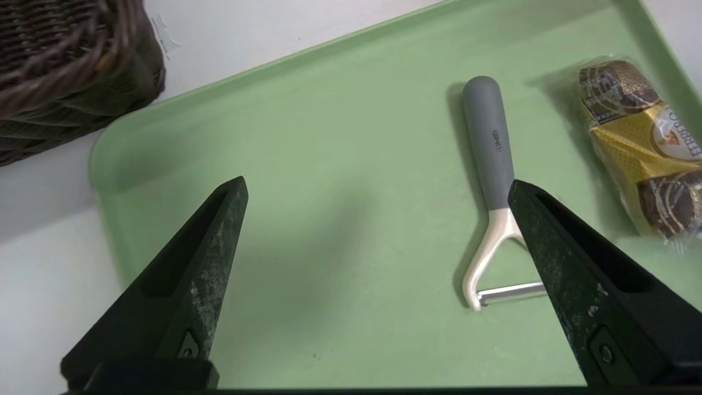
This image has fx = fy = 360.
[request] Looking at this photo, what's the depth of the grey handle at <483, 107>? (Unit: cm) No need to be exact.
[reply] Its depth is about 22 centimetres.
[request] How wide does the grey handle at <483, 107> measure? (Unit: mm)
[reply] 22 millimetres
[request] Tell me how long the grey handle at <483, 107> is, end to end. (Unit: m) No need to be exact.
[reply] That's around 0.08 metres.
